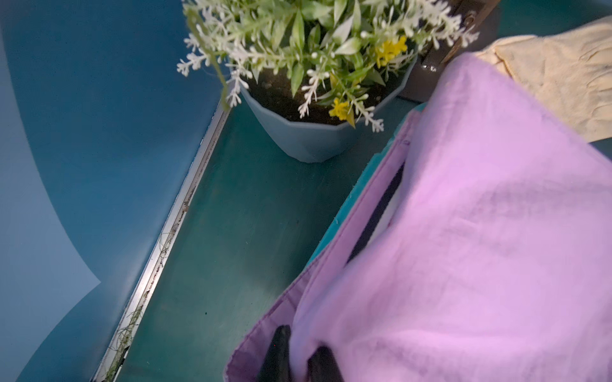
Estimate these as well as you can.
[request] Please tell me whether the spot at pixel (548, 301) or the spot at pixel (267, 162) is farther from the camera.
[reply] My answer is the spot at pixel (267, 162).
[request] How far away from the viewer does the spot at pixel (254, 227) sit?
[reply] Around 254 millimeters.
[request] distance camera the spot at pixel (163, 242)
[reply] Depth: 256 millimeters.
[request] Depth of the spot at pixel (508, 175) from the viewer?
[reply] About 100 millimeters.
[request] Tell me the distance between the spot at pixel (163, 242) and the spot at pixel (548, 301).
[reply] My estimate is 321 millimeters.
